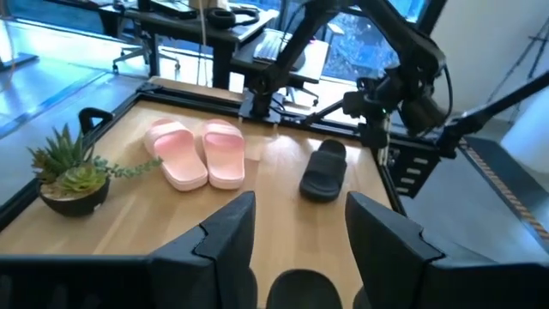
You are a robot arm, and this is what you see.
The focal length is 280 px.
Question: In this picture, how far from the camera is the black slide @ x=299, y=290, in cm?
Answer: 27.4cm

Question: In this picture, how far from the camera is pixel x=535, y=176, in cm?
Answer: 280.5cm

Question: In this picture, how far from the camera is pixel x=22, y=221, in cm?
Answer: 46.3cm

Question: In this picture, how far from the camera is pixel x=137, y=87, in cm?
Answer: 86.2cm

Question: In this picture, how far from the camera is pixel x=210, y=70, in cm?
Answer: 120.7cm

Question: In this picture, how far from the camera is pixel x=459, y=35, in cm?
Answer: 299.5cm

